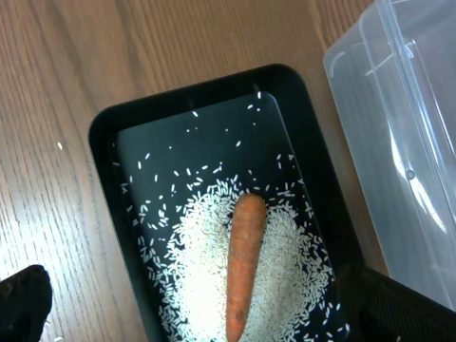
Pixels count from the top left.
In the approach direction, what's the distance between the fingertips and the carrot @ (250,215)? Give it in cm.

I'd say 14.6 centimetres.

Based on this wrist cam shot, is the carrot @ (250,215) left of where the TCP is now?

No.

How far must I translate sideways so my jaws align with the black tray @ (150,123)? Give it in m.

Roughly 0.038 metres left for the black tray @ (150,123).

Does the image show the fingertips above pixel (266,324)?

Yes.

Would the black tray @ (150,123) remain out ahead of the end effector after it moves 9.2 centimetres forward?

Yes.

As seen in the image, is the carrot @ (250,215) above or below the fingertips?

The carrot @ (250,215) appears above the fingertips in the image.

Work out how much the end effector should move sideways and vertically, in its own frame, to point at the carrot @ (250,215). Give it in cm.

To line the gripper up with the carrot @ (250,215) in its own frame, it should move 4.9 centimetres right and 7.4 centimetres down.

